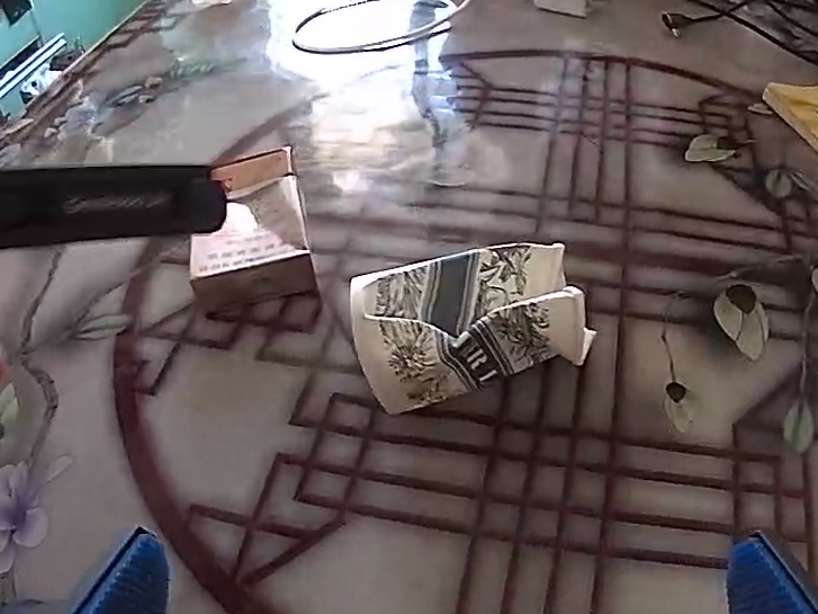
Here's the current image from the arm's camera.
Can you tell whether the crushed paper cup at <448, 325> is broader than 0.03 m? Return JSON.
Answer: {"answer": true}
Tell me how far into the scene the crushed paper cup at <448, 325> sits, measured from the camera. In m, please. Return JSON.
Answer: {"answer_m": 0.248}
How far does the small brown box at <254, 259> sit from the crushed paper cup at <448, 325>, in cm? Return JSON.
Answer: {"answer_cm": 10.1}
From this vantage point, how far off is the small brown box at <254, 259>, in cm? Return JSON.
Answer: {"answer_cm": 29.3}
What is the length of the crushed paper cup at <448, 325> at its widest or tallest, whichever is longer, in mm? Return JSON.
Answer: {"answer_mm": 77}
